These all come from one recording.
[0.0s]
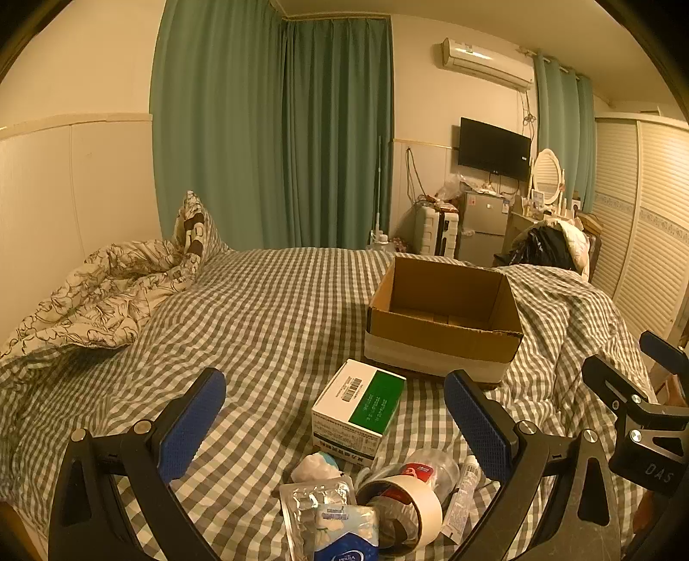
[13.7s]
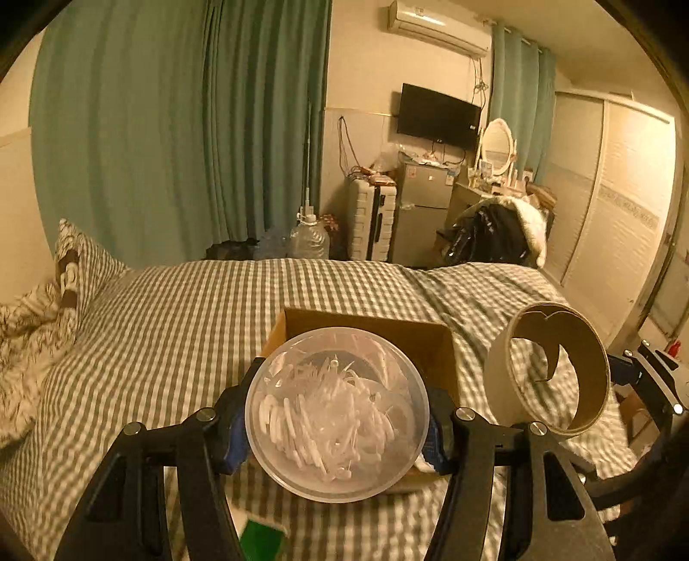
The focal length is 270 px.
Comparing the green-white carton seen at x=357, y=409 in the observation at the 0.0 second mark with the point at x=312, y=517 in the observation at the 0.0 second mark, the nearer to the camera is the point at x=312, y=517 in the observation at the 0.0 second mark.
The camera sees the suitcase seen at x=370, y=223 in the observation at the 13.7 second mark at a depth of 174.6 cm.
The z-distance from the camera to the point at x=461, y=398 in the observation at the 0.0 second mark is 8.8 cm.
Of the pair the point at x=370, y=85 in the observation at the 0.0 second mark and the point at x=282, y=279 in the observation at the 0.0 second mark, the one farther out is the point at x=370, y=85 in the observation at the 0.0 second mark.
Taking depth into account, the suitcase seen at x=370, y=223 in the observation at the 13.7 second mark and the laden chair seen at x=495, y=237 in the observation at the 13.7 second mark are 86.5 cm apart.
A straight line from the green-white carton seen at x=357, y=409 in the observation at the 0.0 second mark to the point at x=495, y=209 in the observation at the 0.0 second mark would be 203.1 cm long.
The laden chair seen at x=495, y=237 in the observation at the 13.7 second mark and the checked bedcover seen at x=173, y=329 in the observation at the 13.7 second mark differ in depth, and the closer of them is the checked bedcover.
